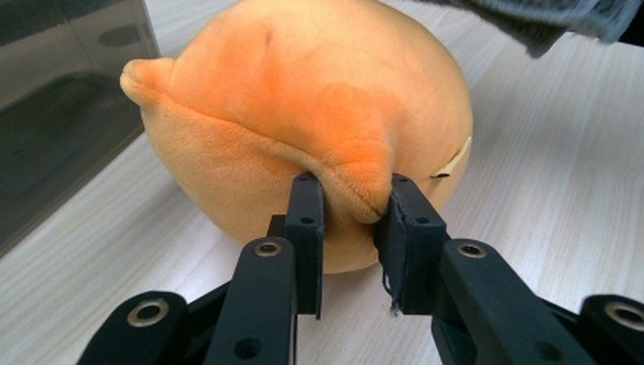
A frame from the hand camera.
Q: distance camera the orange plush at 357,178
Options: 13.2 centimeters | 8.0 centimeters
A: 8.0 centimeters
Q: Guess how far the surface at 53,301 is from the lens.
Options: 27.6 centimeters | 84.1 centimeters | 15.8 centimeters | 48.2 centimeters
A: 15.8 centimeters
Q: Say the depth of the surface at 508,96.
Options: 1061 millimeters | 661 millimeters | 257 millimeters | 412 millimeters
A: 257 millimeters
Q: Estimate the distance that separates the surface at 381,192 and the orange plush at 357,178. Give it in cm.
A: 0.7 centimeters.
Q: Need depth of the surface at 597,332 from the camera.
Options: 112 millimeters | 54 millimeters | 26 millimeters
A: 54 millimeters
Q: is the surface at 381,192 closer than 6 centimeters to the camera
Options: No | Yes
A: No
